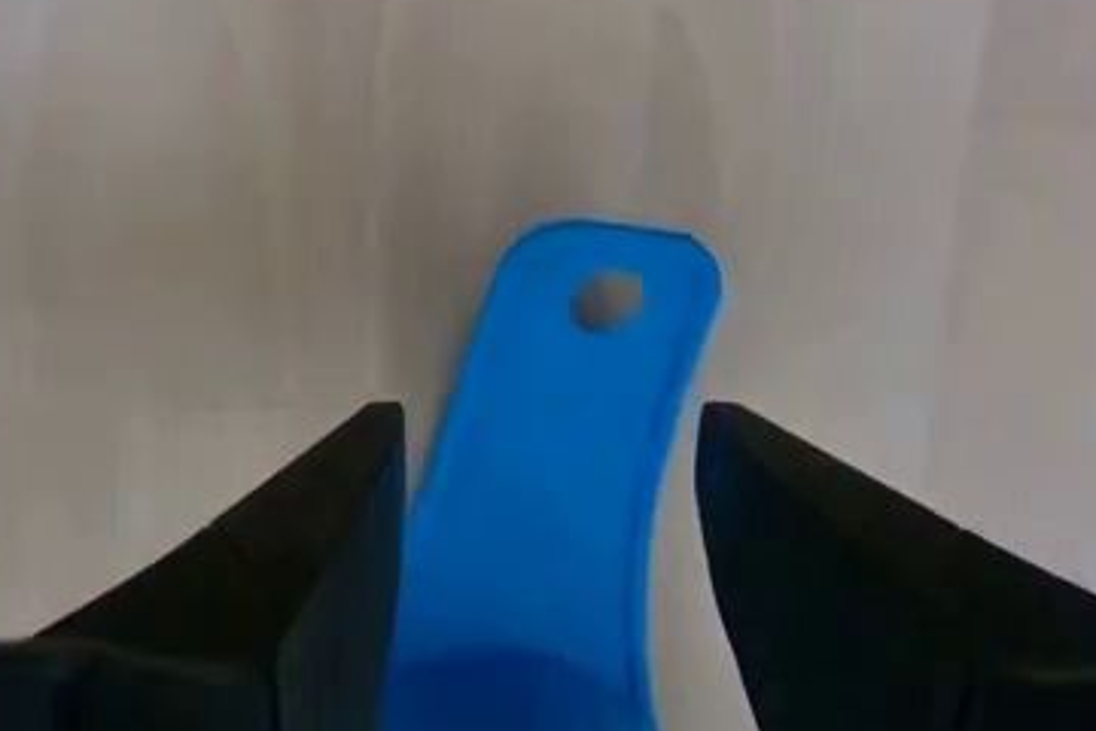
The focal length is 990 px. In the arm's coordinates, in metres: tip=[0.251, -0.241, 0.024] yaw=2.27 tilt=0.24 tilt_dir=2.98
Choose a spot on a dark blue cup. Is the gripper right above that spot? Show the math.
Dark blue cup: pixel (555, 501)
Where the gripper would land: (496, 372)
Offset right in the image: about 0.009 m
Offset up in the image: about -0.021 m
Image right, in the arm's axes = (cos(yaw), sin(yaw)) = (cos(2.27), sin(2.27)) = (-0.644, 0.765)
Image up, in the arm's axes = (-sin(yaw), cos(yaw)) = (-0.765, -0.644)
Move = offset right * image right + offset up * image up = 0.009 * (-0.644, 0.765) + (-0.021) * (-0.765, -0.644) = (0.010, 0.020) m
Goal = tip + move = (0.251, -0.241) + (0.010, 0.020) = (0.261, -0.221) m
Distance to move = sqrt(0.010^2 + 0.020^2) = 0.022 m
Lined up (within 0.02 m)? 0.022 >= 0.02, so no
